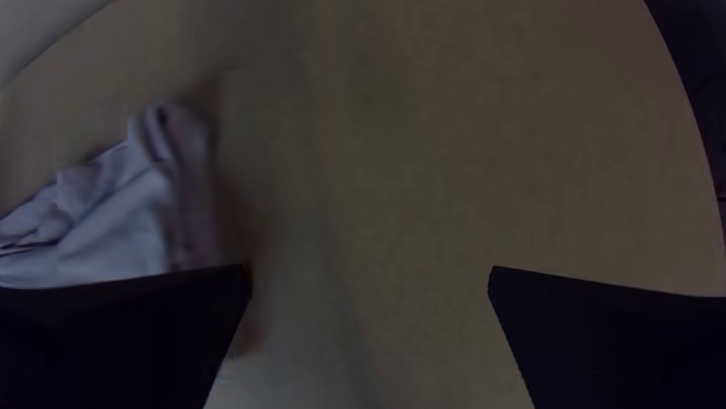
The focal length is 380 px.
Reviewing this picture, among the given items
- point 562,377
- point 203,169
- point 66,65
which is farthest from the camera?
point 66,65

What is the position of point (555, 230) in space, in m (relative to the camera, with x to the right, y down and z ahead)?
(0.134, 0.020, 0.240)

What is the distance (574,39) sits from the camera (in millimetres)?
246

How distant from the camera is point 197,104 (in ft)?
0.97

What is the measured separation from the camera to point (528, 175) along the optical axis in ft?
0.81

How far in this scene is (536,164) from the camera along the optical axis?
0.25 meters

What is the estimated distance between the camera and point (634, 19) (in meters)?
0.23

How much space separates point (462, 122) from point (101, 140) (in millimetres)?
342

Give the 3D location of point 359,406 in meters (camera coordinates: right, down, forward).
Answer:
(-0.003, 0.150, 0.251)

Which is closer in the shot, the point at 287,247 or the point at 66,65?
the point at 287,247

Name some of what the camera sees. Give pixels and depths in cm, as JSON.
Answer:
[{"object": "shirt", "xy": [111, 214], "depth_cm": 28.1}]

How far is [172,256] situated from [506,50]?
12.06 inches

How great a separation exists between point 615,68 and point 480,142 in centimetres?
13.6

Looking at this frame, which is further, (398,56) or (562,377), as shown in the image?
(398,56)

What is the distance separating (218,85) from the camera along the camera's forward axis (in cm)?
29.3

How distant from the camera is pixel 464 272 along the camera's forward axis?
0.816 ft

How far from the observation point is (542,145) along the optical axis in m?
0.25

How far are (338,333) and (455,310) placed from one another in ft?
0.27
